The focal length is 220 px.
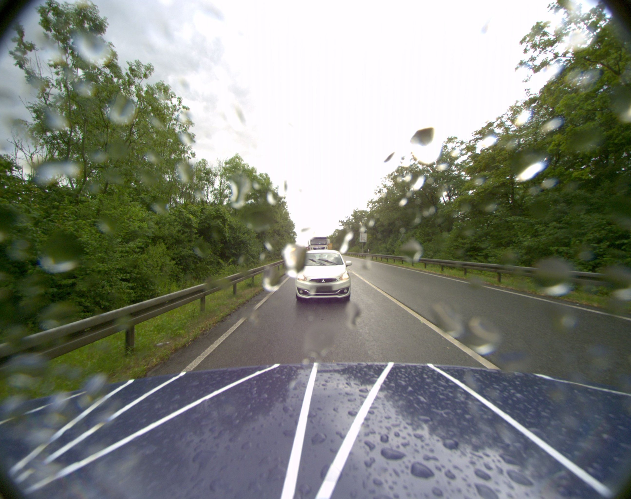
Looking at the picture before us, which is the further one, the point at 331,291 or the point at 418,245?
the point at 418,245

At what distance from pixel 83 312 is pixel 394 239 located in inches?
1136

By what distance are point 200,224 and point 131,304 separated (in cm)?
724

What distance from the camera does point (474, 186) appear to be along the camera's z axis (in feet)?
45.7

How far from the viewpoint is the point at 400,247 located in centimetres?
2480

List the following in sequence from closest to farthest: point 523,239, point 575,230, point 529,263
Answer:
point 575,230
point 529,263
point 523,239

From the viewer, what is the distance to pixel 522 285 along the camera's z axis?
8669 millimetres

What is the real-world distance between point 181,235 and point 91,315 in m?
5.68

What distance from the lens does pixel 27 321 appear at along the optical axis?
472cm

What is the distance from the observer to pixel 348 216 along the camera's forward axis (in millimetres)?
61880

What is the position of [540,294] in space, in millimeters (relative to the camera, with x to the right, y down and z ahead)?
(7083, 1355, 7027)

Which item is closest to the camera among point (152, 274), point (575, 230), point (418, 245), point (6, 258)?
point (6, 258)

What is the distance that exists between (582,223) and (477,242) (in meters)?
5.36

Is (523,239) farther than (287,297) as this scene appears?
Yes

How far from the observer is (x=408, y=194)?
24.0 metres

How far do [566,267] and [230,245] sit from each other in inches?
714

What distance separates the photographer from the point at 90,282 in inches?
220

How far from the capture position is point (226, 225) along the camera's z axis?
45.0 feet

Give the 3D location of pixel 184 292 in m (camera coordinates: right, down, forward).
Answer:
(-5.71, 1.75, 9.54)

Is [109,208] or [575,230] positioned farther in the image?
[575,230]

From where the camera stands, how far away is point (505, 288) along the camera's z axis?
26.8 ft

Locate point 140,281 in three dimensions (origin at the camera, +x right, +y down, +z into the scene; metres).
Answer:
(-5.76, 0.95, 7.24)

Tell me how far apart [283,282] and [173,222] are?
5778mm
